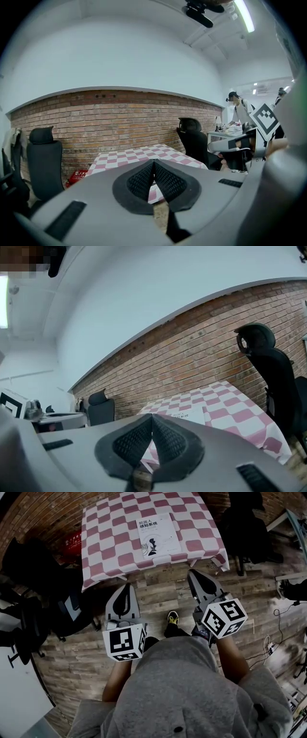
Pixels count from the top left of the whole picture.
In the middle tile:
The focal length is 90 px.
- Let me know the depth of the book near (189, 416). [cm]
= 43.5
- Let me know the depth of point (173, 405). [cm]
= 65.8
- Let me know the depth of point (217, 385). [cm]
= 63.4
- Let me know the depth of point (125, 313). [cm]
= 80.1
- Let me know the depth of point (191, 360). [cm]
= 76.6
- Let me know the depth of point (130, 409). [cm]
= 111.2
